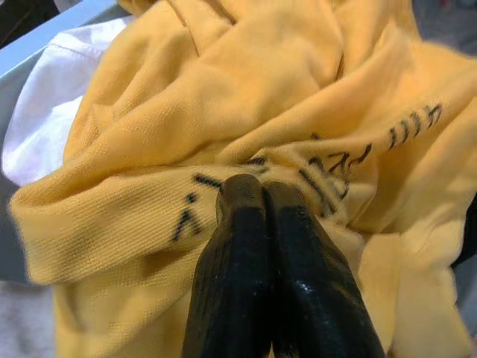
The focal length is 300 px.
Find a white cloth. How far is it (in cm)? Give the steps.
Position in the image: (55, 86)
Edges: (14, 182), (91, 25)
Span in the image = √((91 - 14)² + (182 - 25)²) = 175 px
Physical span ≈ 11.4 cm
Depth = focal length · physical span / span in the image = 300 · 11.4 / 175 = 19.5 cm
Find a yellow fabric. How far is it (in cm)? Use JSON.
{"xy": [356, 110], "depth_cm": 14.3}
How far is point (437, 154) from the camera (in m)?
0.158
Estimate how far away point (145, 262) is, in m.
0.101
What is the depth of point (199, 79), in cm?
12.3
